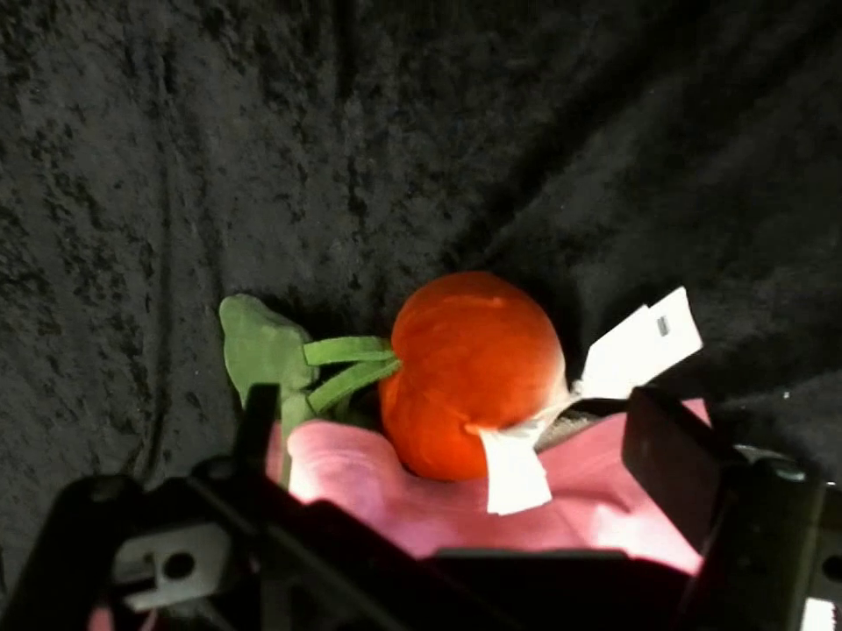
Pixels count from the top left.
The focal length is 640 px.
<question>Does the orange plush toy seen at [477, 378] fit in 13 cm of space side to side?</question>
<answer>Yes</answer>
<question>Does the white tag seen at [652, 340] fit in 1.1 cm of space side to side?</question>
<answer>No</answer>
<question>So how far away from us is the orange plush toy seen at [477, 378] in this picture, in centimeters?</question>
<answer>The estimated depth of the orange plush toy seen at [477, 378] from the camera is 22.0 cm.</answer>
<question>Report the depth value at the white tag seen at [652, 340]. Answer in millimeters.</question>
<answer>In camera coordinates, the white tag seen at [652, 340] has a depth of 259 mm.</answer>
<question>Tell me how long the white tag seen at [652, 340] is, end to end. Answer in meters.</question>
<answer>The actual length of the white tag seen at [652, 340] is close to 0.052 m.</answer>
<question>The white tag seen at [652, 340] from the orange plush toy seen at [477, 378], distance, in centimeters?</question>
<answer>As the crow flies, the white tag seen at [652, 340] to the orange plush toy seen at [477, 378] is 8.9 cm.</answer>
